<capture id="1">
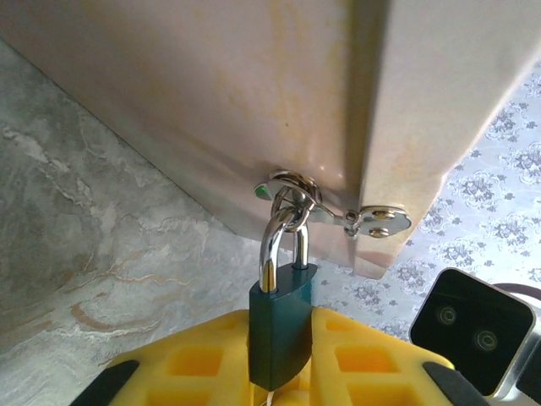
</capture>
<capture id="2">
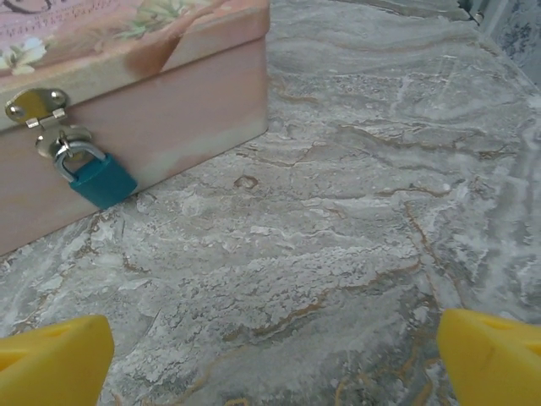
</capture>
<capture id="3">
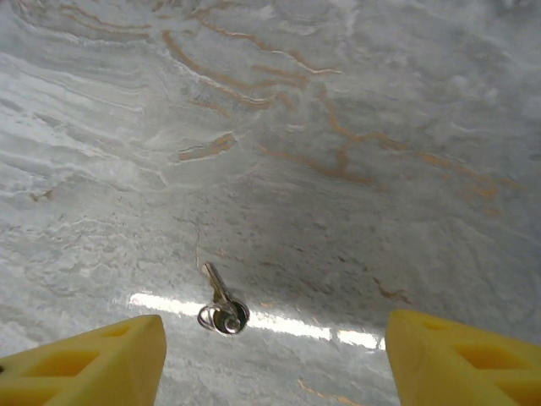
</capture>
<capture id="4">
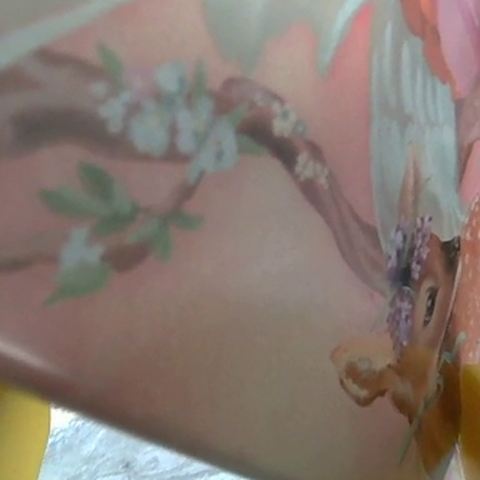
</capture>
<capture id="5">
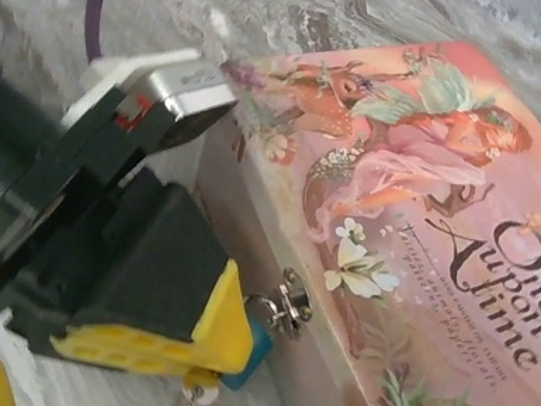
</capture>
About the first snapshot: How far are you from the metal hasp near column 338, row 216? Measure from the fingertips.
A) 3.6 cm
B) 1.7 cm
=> A) 3.6 cm
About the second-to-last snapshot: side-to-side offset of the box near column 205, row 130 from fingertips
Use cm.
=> left: 0.4 cm
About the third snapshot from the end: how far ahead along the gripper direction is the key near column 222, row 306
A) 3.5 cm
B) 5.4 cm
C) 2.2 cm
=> A) 3.5 cm
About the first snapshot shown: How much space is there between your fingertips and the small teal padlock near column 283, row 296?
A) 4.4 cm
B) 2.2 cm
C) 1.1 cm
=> B) 2.2 cm
